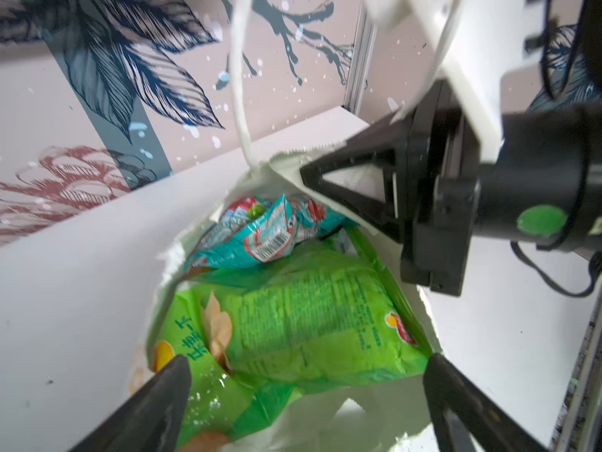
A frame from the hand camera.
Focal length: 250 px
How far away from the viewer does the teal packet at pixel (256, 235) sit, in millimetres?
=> Its depth is about 221 millimetres.
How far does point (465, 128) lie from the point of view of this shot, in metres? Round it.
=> 0.11 metres, roughly.
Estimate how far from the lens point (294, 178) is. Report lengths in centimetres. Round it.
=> Maybe 18 centimetres.
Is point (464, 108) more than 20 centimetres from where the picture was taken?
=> no
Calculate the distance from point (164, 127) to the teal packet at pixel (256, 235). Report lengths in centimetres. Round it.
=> About 42 centimetres, straight-line.
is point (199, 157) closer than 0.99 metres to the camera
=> yes
